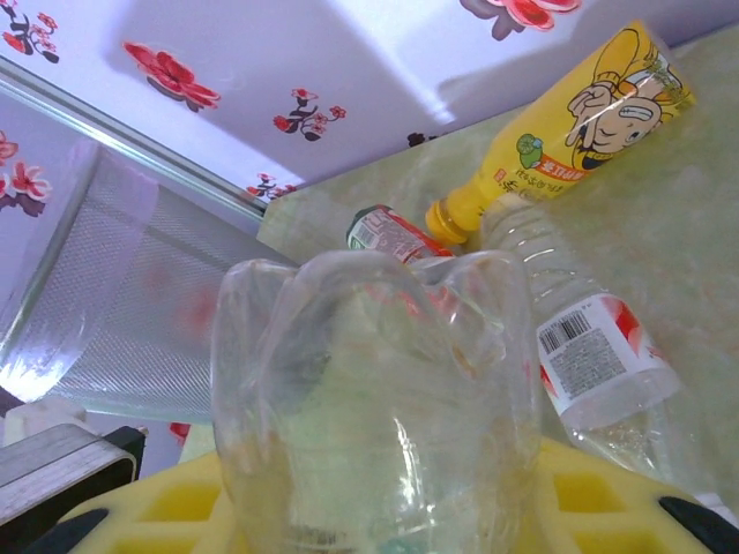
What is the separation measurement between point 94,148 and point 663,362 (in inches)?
17.64

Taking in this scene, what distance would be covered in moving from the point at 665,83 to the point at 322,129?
1.345ft

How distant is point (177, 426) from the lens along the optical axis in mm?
745

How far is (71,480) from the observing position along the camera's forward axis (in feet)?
0.333

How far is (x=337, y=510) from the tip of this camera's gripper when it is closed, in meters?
0.036

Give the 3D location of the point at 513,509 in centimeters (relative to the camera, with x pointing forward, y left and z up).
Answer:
(6.1, -1.9, -3.2)

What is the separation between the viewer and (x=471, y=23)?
0.385 m

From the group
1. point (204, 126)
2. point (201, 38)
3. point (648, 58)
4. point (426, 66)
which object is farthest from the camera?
point (204, 126)

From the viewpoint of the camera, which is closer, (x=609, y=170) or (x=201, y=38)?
(x=609, y=170)

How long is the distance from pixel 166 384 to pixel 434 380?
41.0 centimetres

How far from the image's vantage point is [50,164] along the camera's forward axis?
2.154 feet

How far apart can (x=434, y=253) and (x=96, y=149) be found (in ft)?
0.999

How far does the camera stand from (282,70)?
50.2 centimetres

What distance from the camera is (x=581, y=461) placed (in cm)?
7.2

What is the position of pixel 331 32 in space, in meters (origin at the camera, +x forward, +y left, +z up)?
(0.434, 0.040, 0.238)

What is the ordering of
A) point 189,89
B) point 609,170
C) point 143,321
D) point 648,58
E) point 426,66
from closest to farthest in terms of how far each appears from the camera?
point 648,58, point 609,170, point 143,321, point 426,66, point 189,89

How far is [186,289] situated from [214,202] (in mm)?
437

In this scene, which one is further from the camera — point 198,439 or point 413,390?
point 198,439

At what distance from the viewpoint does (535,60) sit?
1.322ft

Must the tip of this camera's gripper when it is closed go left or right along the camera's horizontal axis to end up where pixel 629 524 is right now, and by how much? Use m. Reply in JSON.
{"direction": "right", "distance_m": 0.031}

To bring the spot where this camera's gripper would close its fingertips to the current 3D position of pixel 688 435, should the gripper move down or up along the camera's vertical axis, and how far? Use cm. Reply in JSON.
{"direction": "down", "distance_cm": 4.9}

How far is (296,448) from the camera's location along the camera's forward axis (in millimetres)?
61

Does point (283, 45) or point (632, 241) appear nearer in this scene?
point (632, 241)

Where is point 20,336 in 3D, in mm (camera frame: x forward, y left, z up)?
(328, 260, -43)

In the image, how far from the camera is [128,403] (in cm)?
41.5

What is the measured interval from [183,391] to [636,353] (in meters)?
0.381

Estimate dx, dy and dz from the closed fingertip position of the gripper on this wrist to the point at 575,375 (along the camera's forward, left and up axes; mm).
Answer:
(143, -105, -15)
